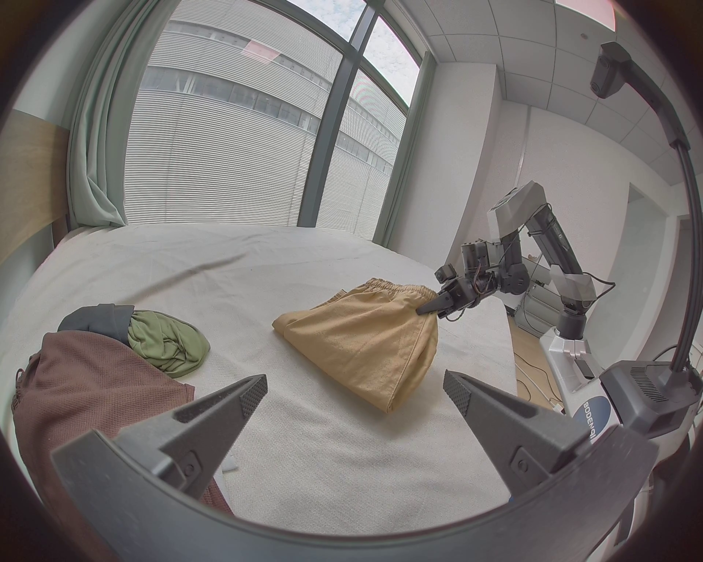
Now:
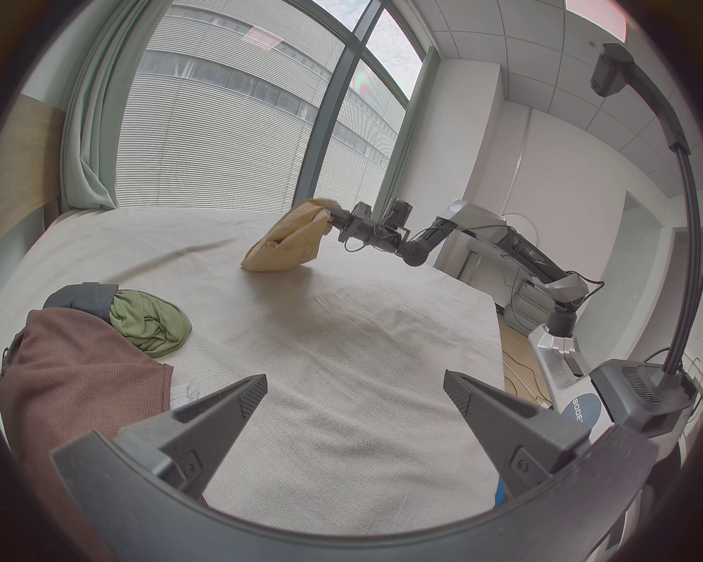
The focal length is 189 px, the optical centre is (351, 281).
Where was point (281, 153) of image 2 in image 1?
[285, 165]
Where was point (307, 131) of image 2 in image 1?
[311, 142]
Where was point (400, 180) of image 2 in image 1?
[405, 186]
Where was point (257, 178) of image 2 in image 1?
[264, 191]
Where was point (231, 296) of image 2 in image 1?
[246, 313]
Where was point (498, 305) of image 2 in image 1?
[508, 308]
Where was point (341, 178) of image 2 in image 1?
[346, 186]
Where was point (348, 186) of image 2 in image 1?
[353, 194]
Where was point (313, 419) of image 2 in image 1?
[333, 432]
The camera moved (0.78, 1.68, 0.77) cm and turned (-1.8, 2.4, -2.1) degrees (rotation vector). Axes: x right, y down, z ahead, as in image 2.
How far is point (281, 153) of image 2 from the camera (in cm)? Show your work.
Match in image 1: (285, 165)
Lens distortion: too large to triangulate
Depth by eye ~ 115.7 cm
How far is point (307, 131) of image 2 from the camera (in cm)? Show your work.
Match in image 1: (311, 142)
Lens distortion: too large to triangulate
Depth by eye ~ 121.9 cm
